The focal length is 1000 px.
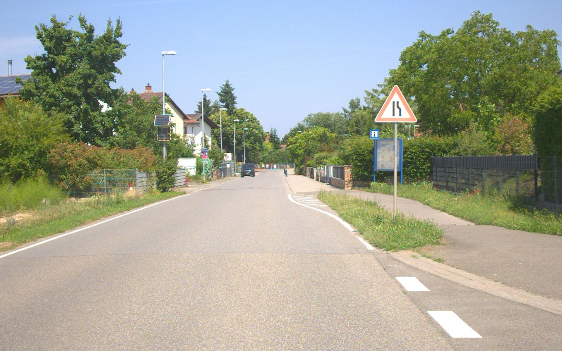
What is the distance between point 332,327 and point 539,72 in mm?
46759

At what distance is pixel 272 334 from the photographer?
890 cm

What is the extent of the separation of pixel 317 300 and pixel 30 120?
125ft

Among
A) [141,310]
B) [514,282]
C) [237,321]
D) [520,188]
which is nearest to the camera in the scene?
[237,321]

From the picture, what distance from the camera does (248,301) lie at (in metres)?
10.9

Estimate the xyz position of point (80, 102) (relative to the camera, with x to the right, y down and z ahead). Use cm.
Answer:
(-1077, -375, 5445)

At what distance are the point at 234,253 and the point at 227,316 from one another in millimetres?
6409

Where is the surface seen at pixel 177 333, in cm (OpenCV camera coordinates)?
(-90, 142, 886)

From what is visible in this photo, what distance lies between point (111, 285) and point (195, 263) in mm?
2594

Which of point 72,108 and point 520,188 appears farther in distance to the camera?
point 72,108

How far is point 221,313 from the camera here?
9947mm

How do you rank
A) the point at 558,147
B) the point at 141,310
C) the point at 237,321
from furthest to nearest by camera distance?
the point at 558,147, the point at 141,310, the point at 237,321

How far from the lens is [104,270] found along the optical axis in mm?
14084

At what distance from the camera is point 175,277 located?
42.8ft

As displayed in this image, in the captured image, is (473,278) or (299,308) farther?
(473,278)

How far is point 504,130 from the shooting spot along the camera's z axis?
1642 inches

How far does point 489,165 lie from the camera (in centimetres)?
3588

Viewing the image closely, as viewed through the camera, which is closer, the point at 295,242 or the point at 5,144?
the point at 295,242

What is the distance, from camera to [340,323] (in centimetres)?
961

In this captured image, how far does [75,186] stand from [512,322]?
37957 millimetres

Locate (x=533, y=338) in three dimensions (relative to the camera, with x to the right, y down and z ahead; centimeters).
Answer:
(220, 143, 867)

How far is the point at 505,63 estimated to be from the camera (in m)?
53.5

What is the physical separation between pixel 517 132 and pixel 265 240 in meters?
19.0
